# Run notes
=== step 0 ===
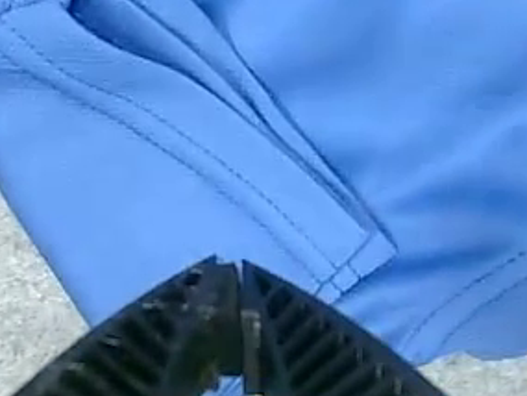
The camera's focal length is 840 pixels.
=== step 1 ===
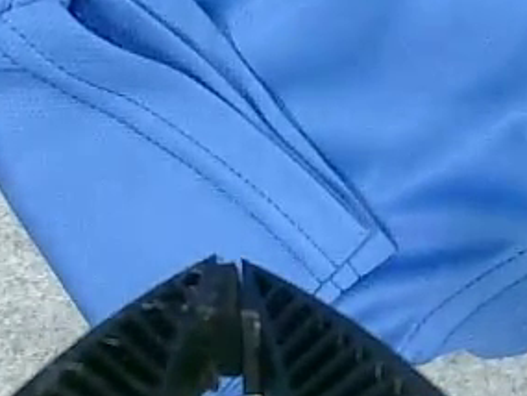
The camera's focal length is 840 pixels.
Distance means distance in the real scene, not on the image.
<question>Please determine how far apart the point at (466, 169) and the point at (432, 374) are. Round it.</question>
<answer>0.07 m</answer>
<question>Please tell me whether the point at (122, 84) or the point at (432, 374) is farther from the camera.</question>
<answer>the point at (432, 374)</answer>
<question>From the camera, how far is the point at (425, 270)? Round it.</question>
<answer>0.23 m</answer>
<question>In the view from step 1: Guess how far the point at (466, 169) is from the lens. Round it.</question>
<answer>0.22 m</answer>
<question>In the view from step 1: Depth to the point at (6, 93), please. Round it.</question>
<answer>0.21 m</answer>
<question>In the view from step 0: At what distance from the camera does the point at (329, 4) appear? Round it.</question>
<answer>0.21 m</answer>
